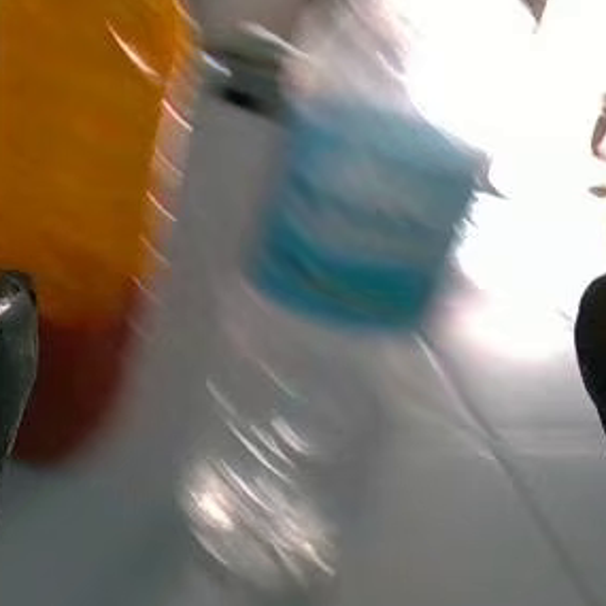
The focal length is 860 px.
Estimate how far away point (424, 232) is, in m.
0.21
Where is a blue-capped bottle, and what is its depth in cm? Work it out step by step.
Pixel: (407, 47)
Opposite edges: (270, 194), (451, 248)
Span in the image = √((451 - 270)² + (248 - 194)²) = 189 px
Real span ≈ 4.9 cm
Depth = focal length × real span / span in the image = 860 × 4.9 / 189 = 22.3 cm
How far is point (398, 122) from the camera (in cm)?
20.4
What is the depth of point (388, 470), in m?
0.33
